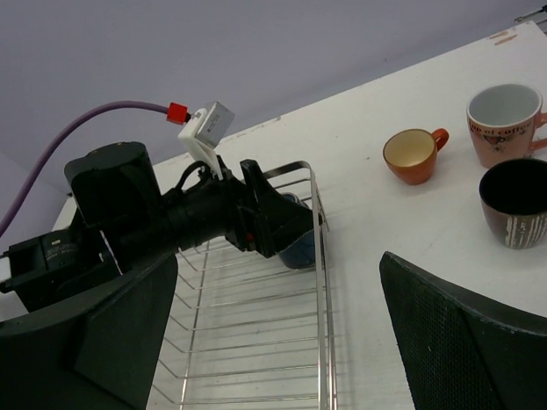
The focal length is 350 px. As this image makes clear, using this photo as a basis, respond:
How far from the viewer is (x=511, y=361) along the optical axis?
0.206 ft

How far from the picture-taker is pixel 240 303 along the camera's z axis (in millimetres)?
488

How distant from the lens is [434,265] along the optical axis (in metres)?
0.393

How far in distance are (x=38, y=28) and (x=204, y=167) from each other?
1.734ft

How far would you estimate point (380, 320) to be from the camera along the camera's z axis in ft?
1.263

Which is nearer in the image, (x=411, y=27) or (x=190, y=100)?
(x=411, y=27)

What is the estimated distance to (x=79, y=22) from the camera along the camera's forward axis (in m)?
0.611

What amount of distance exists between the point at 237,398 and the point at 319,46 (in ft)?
1.885

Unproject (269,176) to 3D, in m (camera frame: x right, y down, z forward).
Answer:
(-0.006, -0.038, 0.451)

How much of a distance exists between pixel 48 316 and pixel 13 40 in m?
0.781

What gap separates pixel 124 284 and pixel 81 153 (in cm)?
89.4

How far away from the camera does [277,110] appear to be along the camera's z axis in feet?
2.403

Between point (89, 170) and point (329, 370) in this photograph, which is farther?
point (329, 370)

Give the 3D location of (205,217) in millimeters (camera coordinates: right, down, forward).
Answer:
(-64, 12, 326)

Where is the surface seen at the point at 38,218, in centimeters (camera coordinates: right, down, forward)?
(-62.4, 3.5, 91.6)

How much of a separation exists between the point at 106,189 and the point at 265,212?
5.61 inches

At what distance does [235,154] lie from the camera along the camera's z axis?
701 mm

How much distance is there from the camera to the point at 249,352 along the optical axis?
43.8cm

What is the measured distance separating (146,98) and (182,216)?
1.662 feet

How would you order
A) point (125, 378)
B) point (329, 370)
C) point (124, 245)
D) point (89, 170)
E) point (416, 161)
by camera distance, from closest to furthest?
point (125, 378)
point (89, 170)
point (124, 245)
point (329, 370)
point (416, 161)

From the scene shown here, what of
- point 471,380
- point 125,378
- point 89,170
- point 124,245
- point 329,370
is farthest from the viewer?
point 329,370

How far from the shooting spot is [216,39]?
0.623 metres

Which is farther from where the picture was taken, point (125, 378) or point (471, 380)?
point (125, 378)
